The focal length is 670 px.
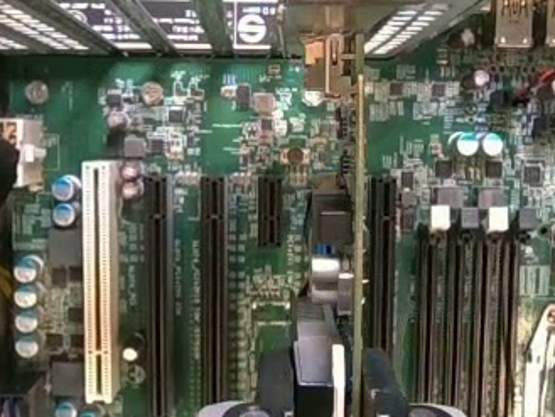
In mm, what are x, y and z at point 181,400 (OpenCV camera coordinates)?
(-36, 72, 249)

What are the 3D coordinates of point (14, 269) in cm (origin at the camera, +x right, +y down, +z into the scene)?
(-9.5, 2.2, 23.9)

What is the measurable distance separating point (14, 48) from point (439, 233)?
0.521 feet

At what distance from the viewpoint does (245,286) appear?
9.77 inches

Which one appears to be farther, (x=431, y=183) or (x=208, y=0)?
(x=431, y=183)

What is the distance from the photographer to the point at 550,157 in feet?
0.812

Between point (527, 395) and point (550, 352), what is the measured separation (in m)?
0.033

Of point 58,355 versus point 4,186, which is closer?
point 4,186

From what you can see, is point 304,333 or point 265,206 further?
point 265,206

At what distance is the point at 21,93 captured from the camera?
0.788ft

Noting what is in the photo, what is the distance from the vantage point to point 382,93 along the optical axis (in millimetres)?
244

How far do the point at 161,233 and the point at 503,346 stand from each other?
134 mm

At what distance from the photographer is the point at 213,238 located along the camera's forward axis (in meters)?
0.238

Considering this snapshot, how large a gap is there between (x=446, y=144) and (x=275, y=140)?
0.207 feet

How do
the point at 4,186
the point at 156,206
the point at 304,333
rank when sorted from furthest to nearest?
1. the point at 156,206
2. the point at 4,186
3. the point at 304,333

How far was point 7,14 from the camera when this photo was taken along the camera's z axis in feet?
0.539

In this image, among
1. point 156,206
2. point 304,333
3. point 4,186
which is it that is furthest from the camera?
point 156,206

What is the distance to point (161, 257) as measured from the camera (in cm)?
23.9

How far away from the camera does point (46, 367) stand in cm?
24.8

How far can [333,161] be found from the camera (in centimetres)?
24.6

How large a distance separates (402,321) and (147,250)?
3.86 inches

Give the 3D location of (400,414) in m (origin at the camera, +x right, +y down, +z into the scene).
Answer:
(0.022, 0.036, 0.117)

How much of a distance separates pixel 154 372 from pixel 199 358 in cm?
1.7
